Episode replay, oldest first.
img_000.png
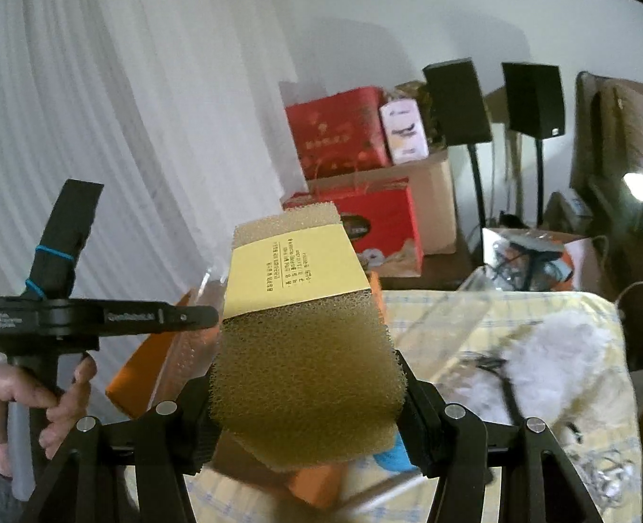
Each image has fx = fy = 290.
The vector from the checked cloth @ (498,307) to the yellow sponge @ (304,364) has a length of 14 inches.
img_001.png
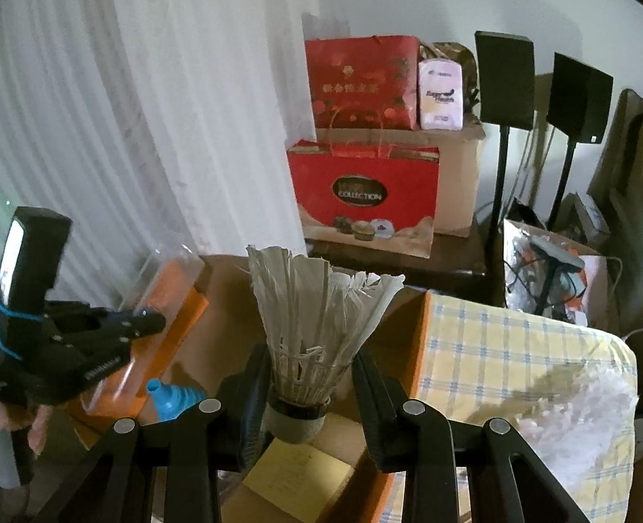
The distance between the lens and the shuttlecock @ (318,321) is 4 inches.
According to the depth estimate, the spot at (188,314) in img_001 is 14 inches from the camera.
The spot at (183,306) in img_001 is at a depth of 14 inches.
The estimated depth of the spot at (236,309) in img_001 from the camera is 14 inches.
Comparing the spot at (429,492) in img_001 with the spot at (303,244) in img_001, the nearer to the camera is the spot at (429,492) in img_001.
